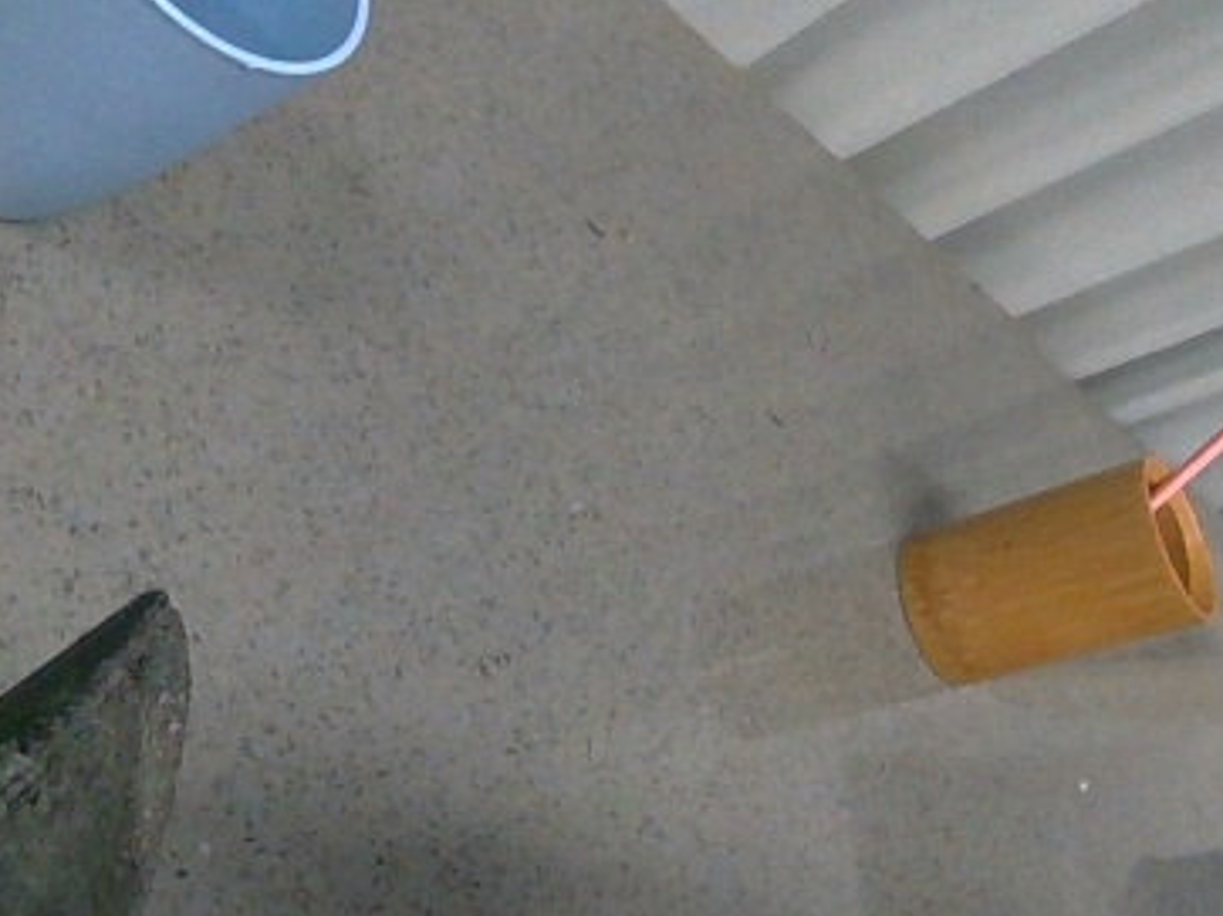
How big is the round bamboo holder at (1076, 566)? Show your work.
Real size ≈ 14.3 cm
Edge pixels: (909, 627), (1201, 530)
Size in the image = √((1201 − 909)² + (627 − 530)²) = 308 px
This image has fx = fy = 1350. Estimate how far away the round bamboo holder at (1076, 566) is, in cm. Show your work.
Distance from the camera = focal length × real size ÷ size in the image = 1350 × 14.3 ÷ 308 = 62.7 cm
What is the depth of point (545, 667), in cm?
43.8
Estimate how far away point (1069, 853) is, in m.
0.69
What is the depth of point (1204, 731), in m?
0.93
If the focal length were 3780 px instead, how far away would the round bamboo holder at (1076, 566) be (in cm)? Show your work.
Distance from the camera = focal length × real size ÷ size in the image = 3780 × 14.3 ÷ 308 = 175.5 cm
